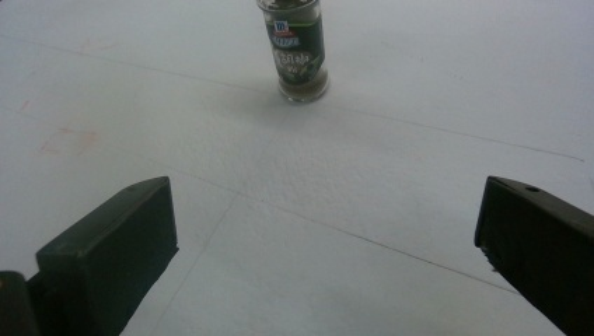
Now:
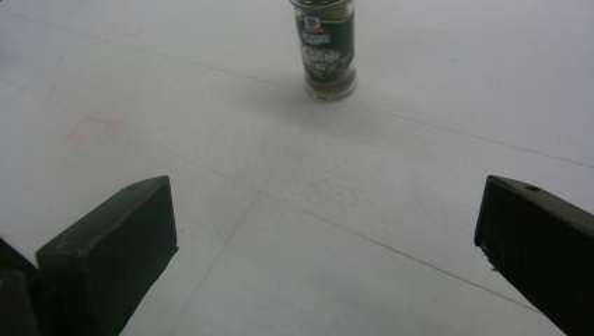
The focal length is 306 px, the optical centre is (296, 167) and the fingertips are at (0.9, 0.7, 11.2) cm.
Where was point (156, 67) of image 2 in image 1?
[132, 78]
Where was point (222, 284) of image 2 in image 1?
[201, 285]
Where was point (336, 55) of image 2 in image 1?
[307, 57]
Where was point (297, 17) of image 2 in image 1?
[267, 22]
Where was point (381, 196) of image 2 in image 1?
[356, 190]
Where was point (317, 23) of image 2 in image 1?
[285, 26]
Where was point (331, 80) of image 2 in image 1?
[303, 82]
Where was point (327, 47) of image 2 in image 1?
[297, 50]
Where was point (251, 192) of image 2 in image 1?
[229, 193]
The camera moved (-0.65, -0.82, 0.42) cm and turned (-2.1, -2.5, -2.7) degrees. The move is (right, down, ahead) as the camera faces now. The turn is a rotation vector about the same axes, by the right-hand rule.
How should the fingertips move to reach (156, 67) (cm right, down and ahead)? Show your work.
Match in image 1: (132, 78)
Lens distortion: small
Corrected for the turn = (132, 78) rotated by (2.1, 2.5, 2.7) degrees = (152, 61)
Parallax in y = 61 - 67 = -6 px, too small to triangulate
Depth by eye ≈ 29.8 cm
Right of the camera ≈ -13.8 cm
Down from the camera ≈ -9.8 cm
Offset = (right, down, depth) - fingertips = (-13.8, -9.8, 29.8) - (0.9, 0.7, 11.2) = (-14.7, -10.5, 18.6) cm
Between the fingers? no
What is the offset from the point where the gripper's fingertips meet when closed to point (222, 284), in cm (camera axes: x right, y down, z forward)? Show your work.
Match in image 1: (201, 285)
Lens distortion: small
Corrected for the turn = (201, 285) rotated by (2.1, 2.5, 2.7) degrees = (212, 267)
Parallax in y = 267 - 284 = -17 px
Pixels from centre = 267 - 167 = 100 px
Depth = (focal length · move down - pixels from centre · move ahead) / parallax = (306 · (-0.82) - 100 · 0.42) / (-17) = (-250.92 - 42) / (-17) = -292.92 / (-17) = 17.2 cm
Right of the camera = (x - centre x) · depth / focal length = (222 - 296) · 17.2 / 306 = -4.2 cm
Down from the camera = (y - centre y) · depth / focal length = (284 - 167) · 17.2 / 306 = 6.6 cm
Offset = (right, down, depth) - fingertips = (-4.2, 6.6, 17.2) - (0.9, 0.7, 11.2) = (-5.1, 5.9, 6.0) cm
Between the fingers? no
